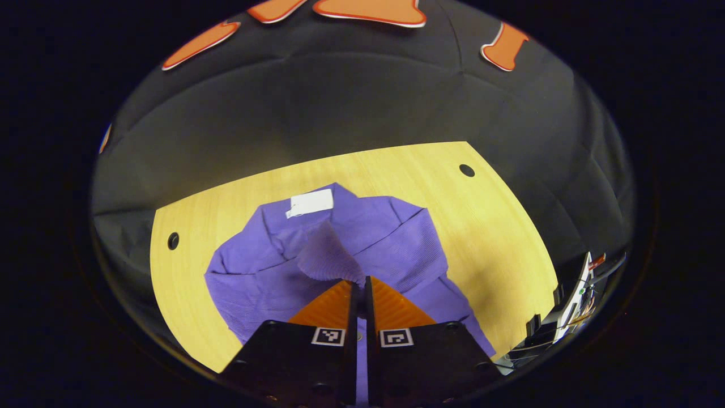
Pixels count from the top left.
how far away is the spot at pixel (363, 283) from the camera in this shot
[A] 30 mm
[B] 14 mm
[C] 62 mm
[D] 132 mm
[D] 132 mm
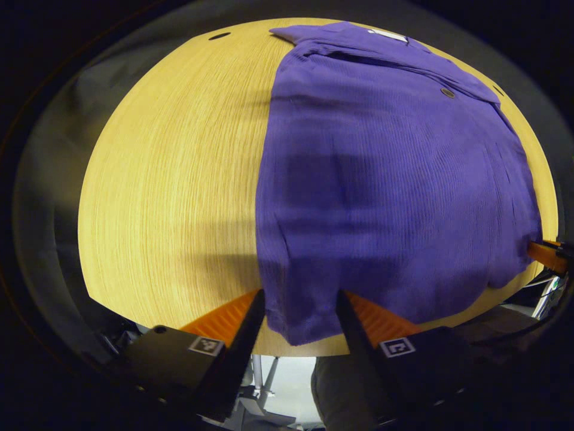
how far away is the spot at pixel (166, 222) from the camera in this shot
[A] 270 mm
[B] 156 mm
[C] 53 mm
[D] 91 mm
[B] 156 mm
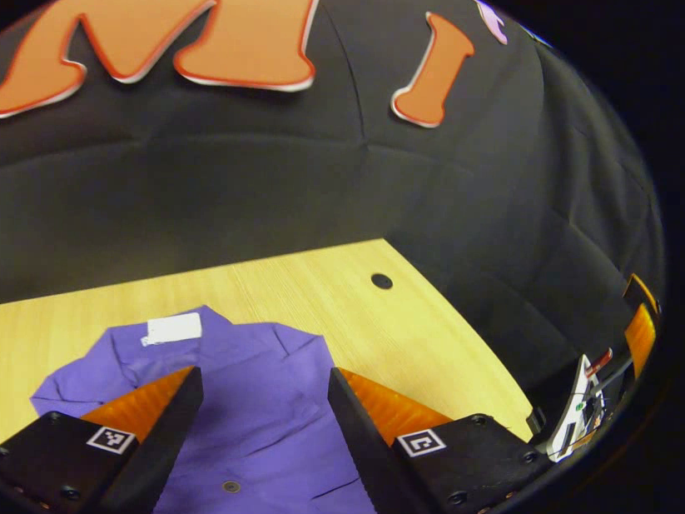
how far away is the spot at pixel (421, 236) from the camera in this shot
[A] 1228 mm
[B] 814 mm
[B] 814 mm
